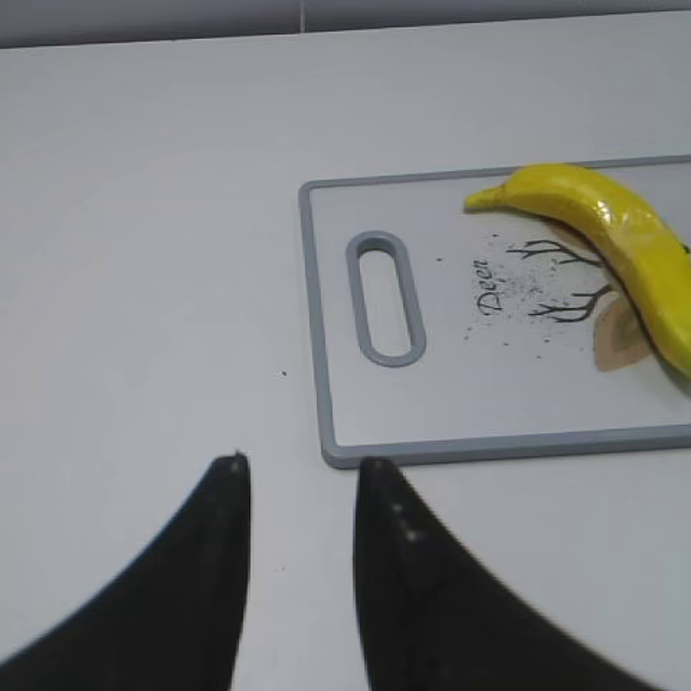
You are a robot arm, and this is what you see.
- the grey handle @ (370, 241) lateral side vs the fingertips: right
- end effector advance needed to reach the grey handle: 0.355 meters
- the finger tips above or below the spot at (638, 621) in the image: above
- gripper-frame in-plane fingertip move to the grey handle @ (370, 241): right: 0.048 meters; down: 0.039 meters
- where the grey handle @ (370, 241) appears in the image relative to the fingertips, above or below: above
